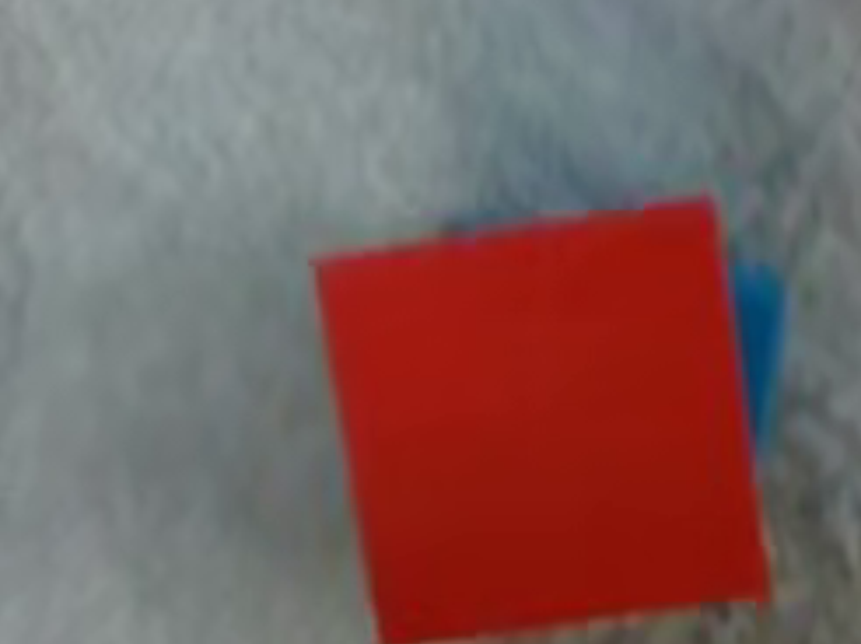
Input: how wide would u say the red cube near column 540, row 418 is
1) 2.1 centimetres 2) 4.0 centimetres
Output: 2)
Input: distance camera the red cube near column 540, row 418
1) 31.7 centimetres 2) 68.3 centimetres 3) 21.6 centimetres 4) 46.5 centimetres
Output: 3)
